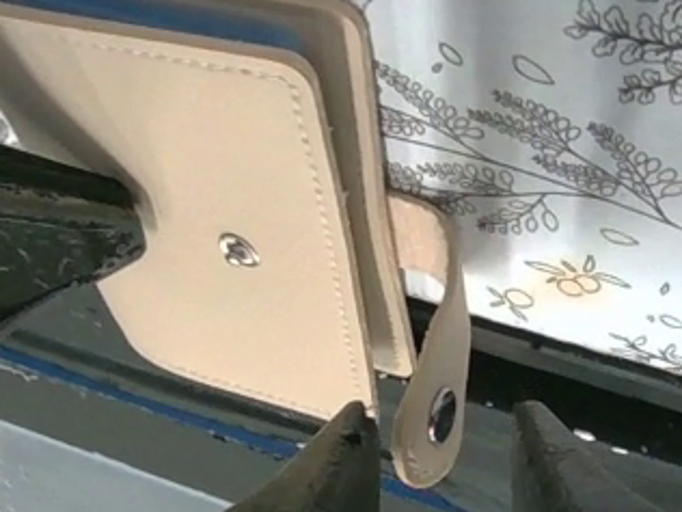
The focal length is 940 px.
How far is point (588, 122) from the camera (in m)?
0.15
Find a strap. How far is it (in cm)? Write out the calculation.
Location: (430, 418)
Edge pixels: (428, 203), (431, 484)
Size in the image = √((431 − 428)² + (484 − 203)²) = 281 px
True size ≈ 5.2 cm
Depth = focal length × true size / size in the image = 940 × 5.2 / 281 = 17.4 cm
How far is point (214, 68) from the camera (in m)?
0.15
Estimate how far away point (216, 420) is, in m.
0.29
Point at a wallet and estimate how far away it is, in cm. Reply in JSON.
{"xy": [182, 83], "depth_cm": 15.1}
